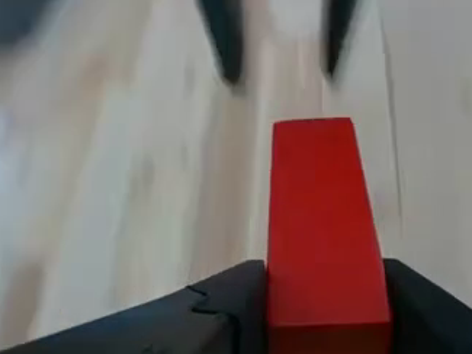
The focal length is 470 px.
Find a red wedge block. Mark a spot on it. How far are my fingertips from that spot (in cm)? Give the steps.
Where the fingertips would meet: at (317, 286), depth ~ 11.0 cm
Red wedge block: at (328, 314), depth ~ 9.0 cm
Ahead = object depth - fingertip depth = 9.0 - 11.0 = -2.0 cm
Right of the fingertips ~ 0.0 cm
Down from the fingertips ~ 0.2 cm
Straight-line distance = sqrt(ahead**2 + right**2 + down**2) = sqrt((-2.0)**2 + 0.0**2 + 0.2**2) = 2.0 cm
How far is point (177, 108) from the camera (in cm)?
35.0
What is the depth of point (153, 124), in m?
0.348
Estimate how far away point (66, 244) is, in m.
0.311
